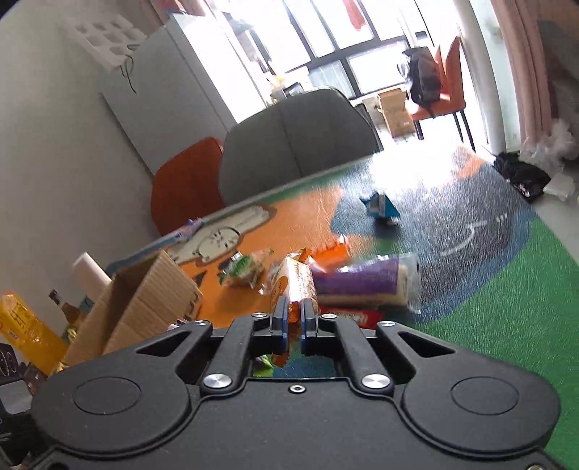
By my estimate, the green-white packet at [242, 271] is thirty-six centimetres from the camera.
In this image, the depth of the purple packet at [362, 282] is roughly twenty-four centimetres.
Seen from the camera, point [242, 274] lies at a depth of thirty-six centimetres.
The camera is separated from the red packet at [369, 318] by twenty-three centimetres.
Of the grey chair at [297, 145] and the orange chair at [185, 184], the one nearer the lens is the grey chair.
Taking depth into account, the red packet at [369, 318] and the cardboard box at [145, 300] are twenty-five centimetres apart.
In camera coordinates, the blue packet at [380, 208] has a depth of thirty-three centimetres.
